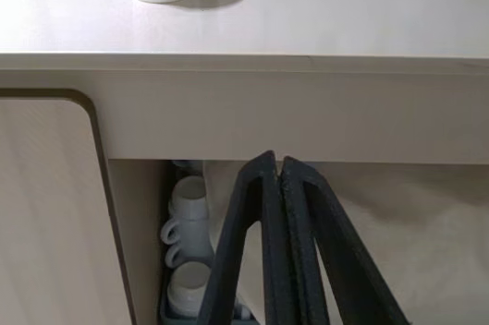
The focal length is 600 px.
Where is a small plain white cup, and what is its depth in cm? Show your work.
Location: (191, 275)
Edges: (179, 315), (193, 263)
Size in the image = √((193 - 179)² + (315 - 263)²) = 54 px
Real size ≈ 7.4 cm
Distance = focal length · real size / size in the image = 600 · 7.4 / 54 = 82.2 cm
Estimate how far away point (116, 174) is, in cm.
55.1
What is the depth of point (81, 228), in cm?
55.3
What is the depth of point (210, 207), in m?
0.784
